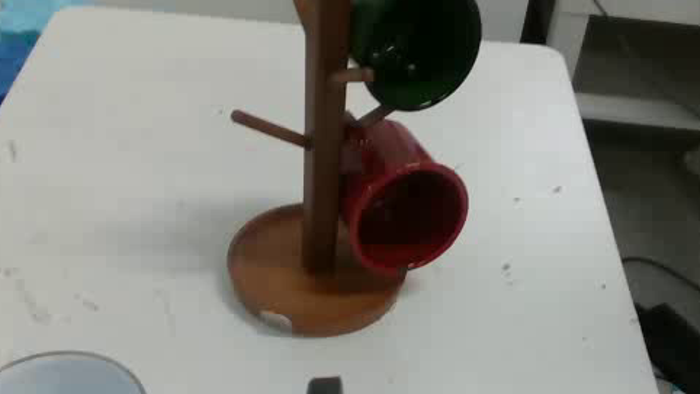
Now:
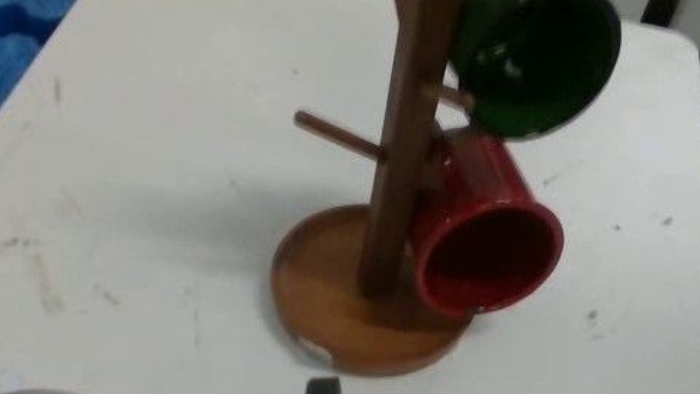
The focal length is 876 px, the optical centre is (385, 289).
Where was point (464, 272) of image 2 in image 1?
[391, 241]
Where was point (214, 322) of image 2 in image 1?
[183, 312]
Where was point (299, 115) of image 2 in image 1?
[235, 114]
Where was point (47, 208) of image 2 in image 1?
[21, 242]
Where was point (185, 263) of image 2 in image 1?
[150, 271]
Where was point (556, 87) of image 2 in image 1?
[439, 67]
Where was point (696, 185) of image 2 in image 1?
[576, 159]
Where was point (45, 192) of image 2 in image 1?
[17, 230]
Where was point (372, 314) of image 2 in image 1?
[319, 287]
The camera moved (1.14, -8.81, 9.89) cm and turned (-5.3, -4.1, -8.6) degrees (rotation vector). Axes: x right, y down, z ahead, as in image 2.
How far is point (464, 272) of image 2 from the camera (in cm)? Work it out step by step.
Match in image 1: (391, 241)
Lens distortion: small
Corrected for the turn = (391, 241) rotated by (5.3, 4.1, 8.6) degrees = (467, 165)
Shift in y = 165 − 272 = -107 px
Pixels from centre = 165 − 289 = -124 px
Depth = (focal length × move down − pixels from centre × move ahead) ÷ shift = (876 × (-8.81) − (-124) × 9.89) ÷ (-107) = (-7717.56 − (-1226.36)) ÷ (-107) = -6491.2 ÷ (-107) = 60.7 cm
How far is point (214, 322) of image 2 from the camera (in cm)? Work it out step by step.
Match in image 1: (183, 312)
Lens distortion: small
Corrected for the turn = (183, 312) rotated by (5.3, 4.1, 8.6) degrees = (252, 206)
Shift in y = 206 − 322 = -116 px
Pixels from centre = 206 − 289 = -83 px
Depth = (focal length × move down − pixels from centre × move ahead) ÷ shift = (876 × (-8.81) − (-83) × 9.89) ÷ (-116) = (-7717.56 − (-820.87)) ÷ (-116) = -6896.69 ÷ (-116) = 59.5 cm
